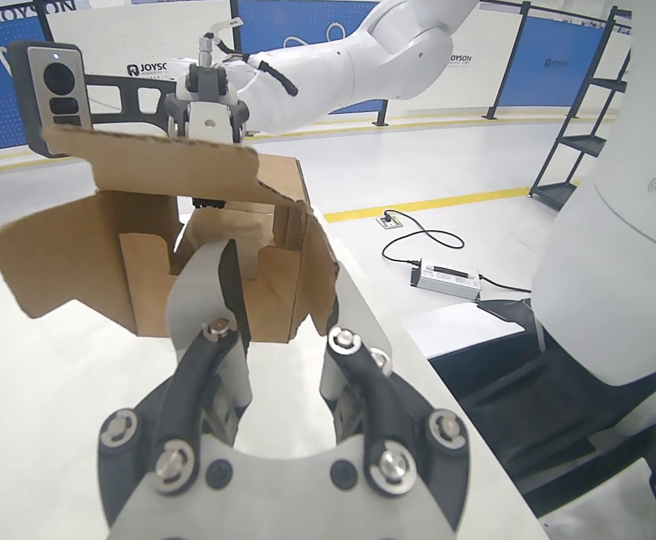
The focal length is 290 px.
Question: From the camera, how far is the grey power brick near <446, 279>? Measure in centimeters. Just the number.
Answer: 131.9

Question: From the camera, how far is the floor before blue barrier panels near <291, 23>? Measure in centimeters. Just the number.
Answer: 234.8

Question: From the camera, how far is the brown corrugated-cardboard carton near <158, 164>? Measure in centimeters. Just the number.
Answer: 8.2

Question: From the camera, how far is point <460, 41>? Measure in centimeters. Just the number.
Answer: 306.7

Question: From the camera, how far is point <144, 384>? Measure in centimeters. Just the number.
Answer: 30.2

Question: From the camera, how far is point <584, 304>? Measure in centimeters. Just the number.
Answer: 33.7

